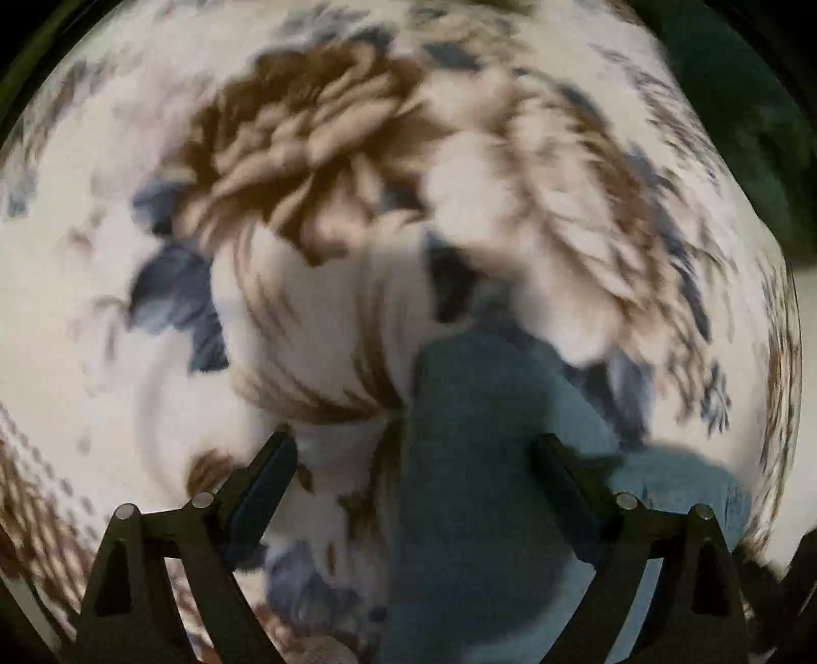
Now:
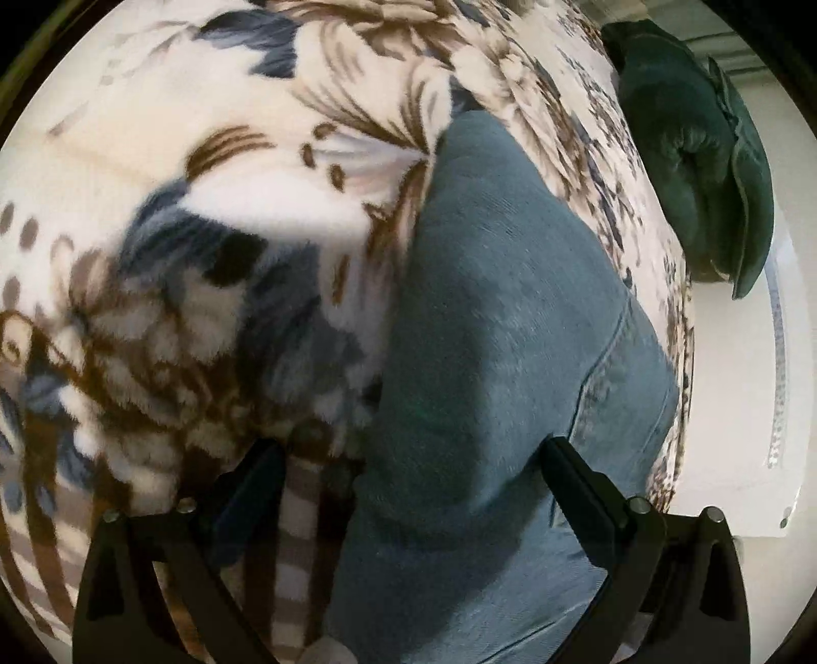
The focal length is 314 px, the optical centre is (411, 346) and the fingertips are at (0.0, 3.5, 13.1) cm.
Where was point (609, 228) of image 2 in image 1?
[691, 319]
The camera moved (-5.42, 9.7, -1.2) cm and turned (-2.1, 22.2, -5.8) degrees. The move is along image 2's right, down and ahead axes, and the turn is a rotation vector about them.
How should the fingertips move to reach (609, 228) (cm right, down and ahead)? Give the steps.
In image 1: (691, 319)
Lens distortion: too large to triangulate
Estimated depth ≈ 23.8 cm
Right of the camera ≈ 18.8 cm
Down from the camera ≈ -11.2 cm
From the fingertips = (right, down, depth) - fingertips = (18.8, -11.2, 23.8) - (0.0, 3.5, 13.1) = (18.8, -14.7, 10.7) cm
Is that point where the fingertips would close? no
